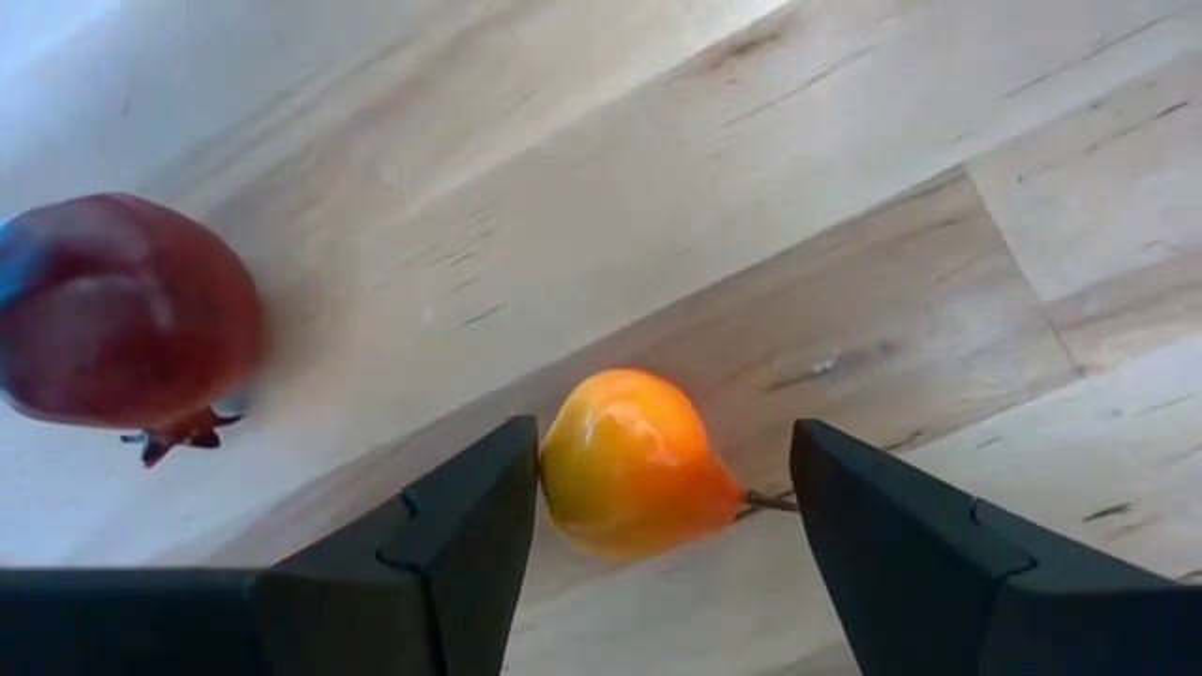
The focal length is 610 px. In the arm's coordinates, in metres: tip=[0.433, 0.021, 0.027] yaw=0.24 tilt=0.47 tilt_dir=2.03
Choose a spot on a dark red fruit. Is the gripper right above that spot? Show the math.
Dark red fruit: pixel (123, 308)
Going straight down, the gripper lands at: (661, 449)
Error right in the image: about -0.100 m
Error up in the image: about 0.026 m
Image right, in the arm's axes = (cos(yaw), sin(yaw)) = (cos(0.24), sin(0.24)) = (0.971, 0.238)
Image up, in the arm's axes = (-sin(yaw), cos(yaw)) = (-0.238, 0.971)
Move = error right * image right + error up * image up = -0.100 * (0.971, 0.238) + 0.026 * (-0.238, 0.971) = (-0.103, 0.001) m
Target = tip + move = (0.433, 0.021) + (-0.103, 0.001) = (0.330, 0.022) m
Length of the move = sqrt((-0.103)^2 + 0.001^2) = 0.103 m
Lined up (within 0.02 m)? 0.103 >= 0.02, so no
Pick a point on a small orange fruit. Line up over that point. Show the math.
Small orange fruit: pixel (630, 460)
Going straight down, the gripper lands at: (661, 449)
Error right in the image: about -0.004 m
Error up in the image: about -0.001 m
Image right, in the arm's axes = (cos(yaw), sin(yaw)) = (cos(0.24), sin(0.24)) = (0.971, 0.238)
Image up, in the arm's axes = (-sin(yaw), cos(yaw)) = (-0.238, 0.971)
Move = error right * image right + error up * image up = -0.004 * (0.971, 0.238) + (-0.001) * (-0.238, 0.971) = (-0.004, -0.002) m
Target = tip + move = (0.433, 0.021) + (-0.004, -0.002) = (0.429, 0.019) m
Length of the move = sqrt((-0.004)^2 + (-0.002)^2) = 0.004 m
Lined up before the move (within 0.02 m)? 0.004 < 0.02, so yes
